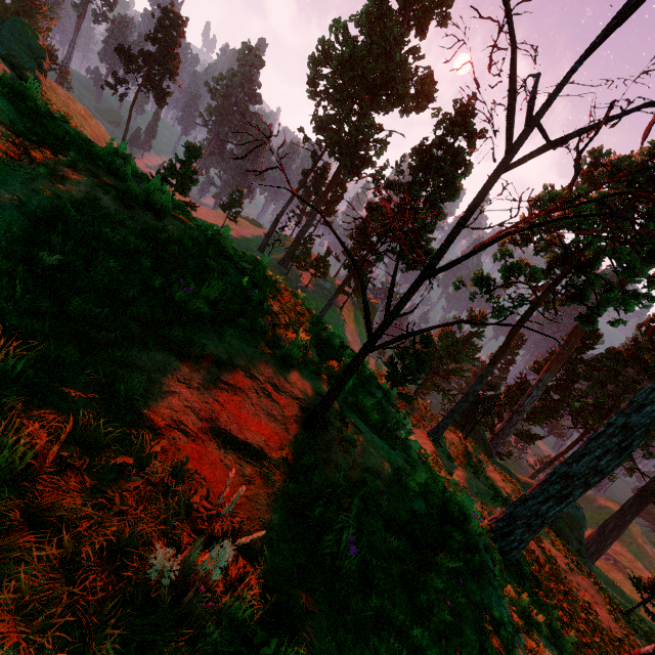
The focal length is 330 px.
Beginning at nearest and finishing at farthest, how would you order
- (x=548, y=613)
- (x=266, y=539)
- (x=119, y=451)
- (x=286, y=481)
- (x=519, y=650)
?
1. (x=119, y=451)
2. (x=266, y=539)
3. (x=286, y=481)
4. (x=519, y=650)
5. (x=548, y=613)

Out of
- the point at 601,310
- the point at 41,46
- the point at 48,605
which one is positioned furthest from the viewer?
the point at 41,46

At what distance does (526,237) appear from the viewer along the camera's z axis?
2161 centimetres

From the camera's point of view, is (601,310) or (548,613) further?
(601,310)

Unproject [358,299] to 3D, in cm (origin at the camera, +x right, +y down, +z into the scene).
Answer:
(556, -501, 5834)

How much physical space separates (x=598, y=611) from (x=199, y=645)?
1896 cm

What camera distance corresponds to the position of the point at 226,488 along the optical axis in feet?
6.79

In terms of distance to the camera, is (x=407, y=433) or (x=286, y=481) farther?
(x=407, y=433)

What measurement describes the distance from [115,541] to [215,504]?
862 millimetres

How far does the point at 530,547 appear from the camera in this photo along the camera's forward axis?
43.7 feet

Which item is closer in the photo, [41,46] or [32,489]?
[32,489]

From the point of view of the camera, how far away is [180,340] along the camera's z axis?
3822 mm

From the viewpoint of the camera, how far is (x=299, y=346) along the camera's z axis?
212 inches

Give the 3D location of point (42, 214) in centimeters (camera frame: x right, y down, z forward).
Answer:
(-322, -128, 370)

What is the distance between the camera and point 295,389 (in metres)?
4.64

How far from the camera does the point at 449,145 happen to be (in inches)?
987

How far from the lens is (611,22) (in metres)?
2.58

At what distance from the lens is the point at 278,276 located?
28.3 feet

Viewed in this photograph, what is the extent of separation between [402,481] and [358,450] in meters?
0.75

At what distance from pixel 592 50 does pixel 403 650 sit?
201 inches

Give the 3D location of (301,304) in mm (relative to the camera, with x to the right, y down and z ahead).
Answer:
(-750, -661, 9406)

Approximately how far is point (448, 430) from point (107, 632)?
2488 cm

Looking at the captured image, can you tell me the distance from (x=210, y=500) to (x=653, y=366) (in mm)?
50155
